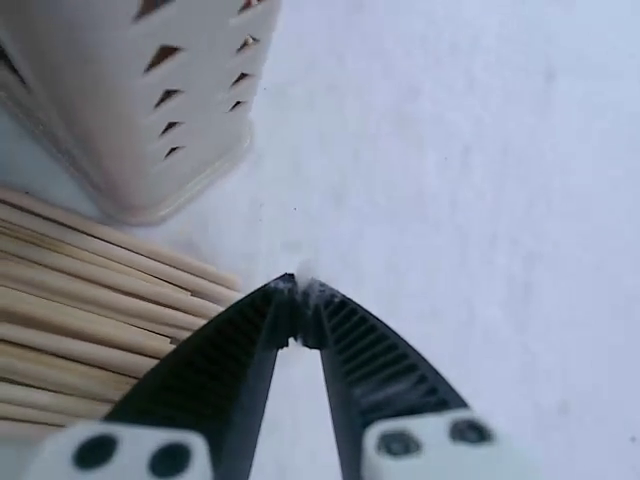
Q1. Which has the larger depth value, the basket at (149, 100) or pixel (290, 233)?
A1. Pixel (290, 233) is further.

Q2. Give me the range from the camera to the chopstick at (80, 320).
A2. It's roughly 0.162 m from the lens.

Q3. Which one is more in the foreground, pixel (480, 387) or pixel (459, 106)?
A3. Pixel (480, 387) sits closer.

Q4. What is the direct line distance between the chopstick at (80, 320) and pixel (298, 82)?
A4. Around 0.143 m.

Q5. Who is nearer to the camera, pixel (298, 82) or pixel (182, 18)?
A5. Pretty sure it's pixel (182, 18).

